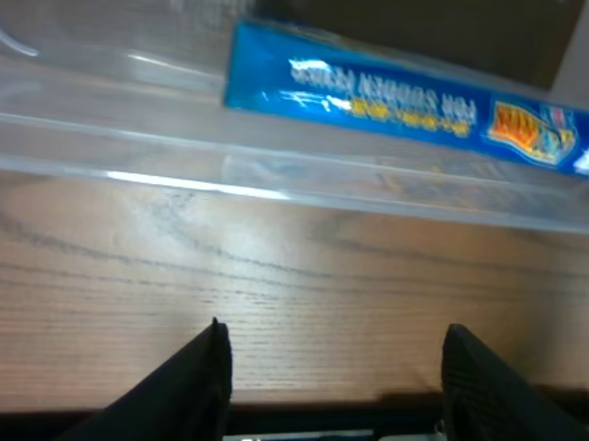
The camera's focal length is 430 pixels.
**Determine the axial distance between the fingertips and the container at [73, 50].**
14.4 cm in the pointing direction.

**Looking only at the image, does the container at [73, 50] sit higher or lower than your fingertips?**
In the image, the container at [73, 50] appears higher than the fingertips.

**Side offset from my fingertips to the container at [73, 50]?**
About 12.8 cm to the left, I think.

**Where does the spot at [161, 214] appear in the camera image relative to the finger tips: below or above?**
In the camera image, the spot at [161, 214] is above the finger tips.

